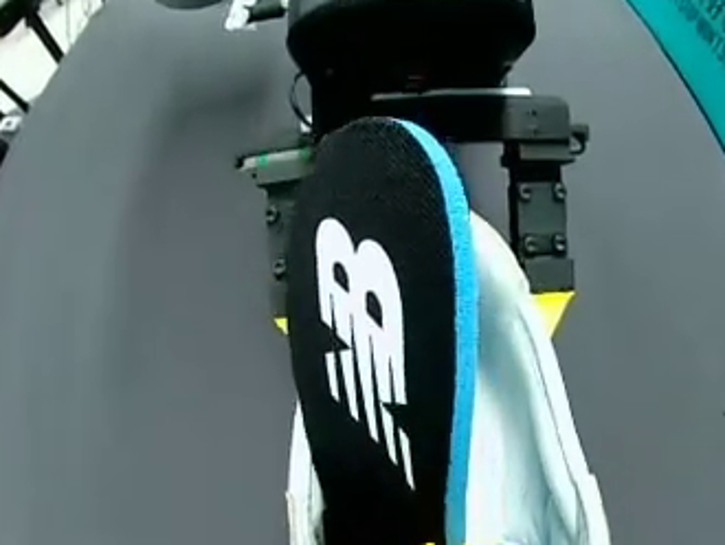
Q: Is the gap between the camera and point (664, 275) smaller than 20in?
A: Yes.
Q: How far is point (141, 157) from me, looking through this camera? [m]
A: Maybe 0.322m.
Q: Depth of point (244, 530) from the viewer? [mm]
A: About 192mm.
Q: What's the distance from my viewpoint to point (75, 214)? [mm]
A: Roughly 311mm.
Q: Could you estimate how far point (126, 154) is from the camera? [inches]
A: Roughly 12.9in.
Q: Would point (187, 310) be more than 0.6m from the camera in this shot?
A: No.
